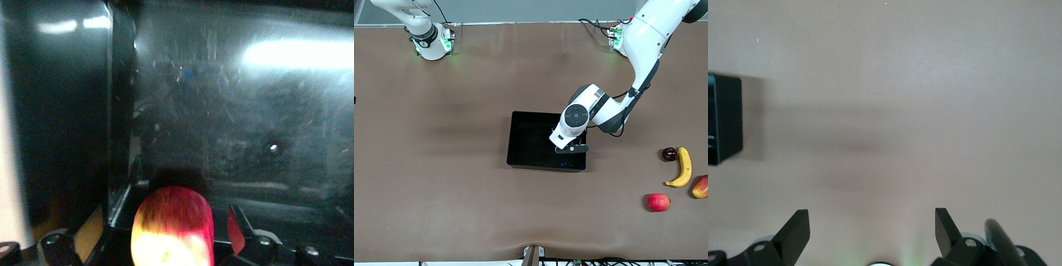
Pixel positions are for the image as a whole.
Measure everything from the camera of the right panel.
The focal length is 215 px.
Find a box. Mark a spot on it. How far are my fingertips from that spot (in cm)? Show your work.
Where the fingertips would meet: pixel (872, 211), depth: about 16.4 cm
Box: pixel (724, 119), depth: about 54.9 cm
Ahead = object depth - fingertip depth = 54.9 - 16.4 = 38.5 cm
Right of the fingertips: about -40.7 cm
Down from the fingertips: about -9.7 cm
Distance = sqrt(ahead^2 + right^2 + down^2) = sqrt(38.5^2 + (-40.7)^2 + (-9.7)^2) = 56.9 cm
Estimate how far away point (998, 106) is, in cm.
57.7
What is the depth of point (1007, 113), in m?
0.579
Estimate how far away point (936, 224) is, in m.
0.159
